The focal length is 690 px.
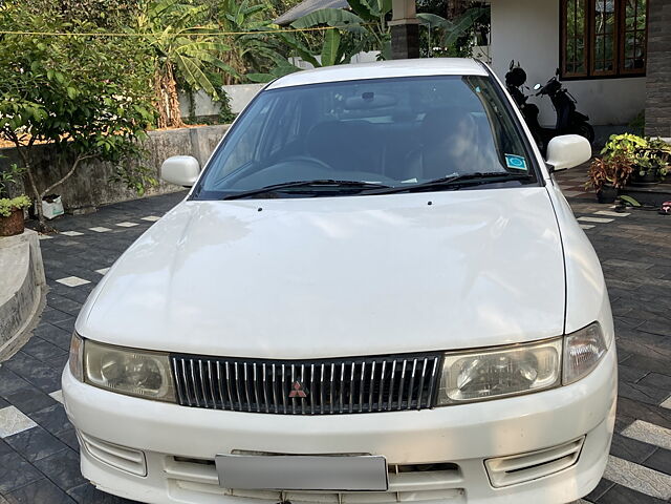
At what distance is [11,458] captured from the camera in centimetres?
307

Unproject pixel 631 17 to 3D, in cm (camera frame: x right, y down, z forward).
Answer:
(512, -405, 1191)

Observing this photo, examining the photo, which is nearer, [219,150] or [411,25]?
[219,150]

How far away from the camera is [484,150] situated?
310 cm

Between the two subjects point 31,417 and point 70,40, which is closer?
point 31,417

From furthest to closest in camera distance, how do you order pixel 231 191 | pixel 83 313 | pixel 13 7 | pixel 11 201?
pixel 13 7 > pixel 11 201 > pixel 231 191 > pixel 83 313

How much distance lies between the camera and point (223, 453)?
1987 millimetres

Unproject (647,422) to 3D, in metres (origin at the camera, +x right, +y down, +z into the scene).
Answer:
(1.36, 0.74, 3.01)

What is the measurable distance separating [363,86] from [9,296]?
9.18ft

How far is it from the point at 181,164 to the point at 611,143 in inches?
231

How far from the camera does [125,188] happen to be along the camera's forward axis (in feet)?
34.0

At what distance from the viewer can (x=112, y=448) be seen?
220cm

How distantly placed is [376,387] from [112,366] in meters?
0.85

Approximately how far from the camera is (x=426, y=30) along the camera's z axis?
21.8 metres

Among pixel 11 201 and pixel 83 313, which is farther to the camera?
pixel 11 201

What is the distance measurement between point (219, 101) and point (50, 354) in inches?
650

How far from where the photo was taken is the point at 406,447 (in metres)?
1.91

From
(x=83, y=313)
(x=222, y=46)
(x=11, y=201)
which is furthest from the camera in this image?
(x=222, y=46)

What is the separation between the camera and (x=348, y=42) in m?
20.8

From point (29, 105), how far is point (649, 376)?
6540 mm

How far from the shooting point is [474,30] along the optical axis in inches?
842

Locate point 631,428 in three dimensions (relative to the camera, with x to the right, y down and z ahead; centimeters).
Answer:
(127, 76, 296)

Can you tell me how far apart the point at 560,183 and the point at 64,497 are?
8321 mm
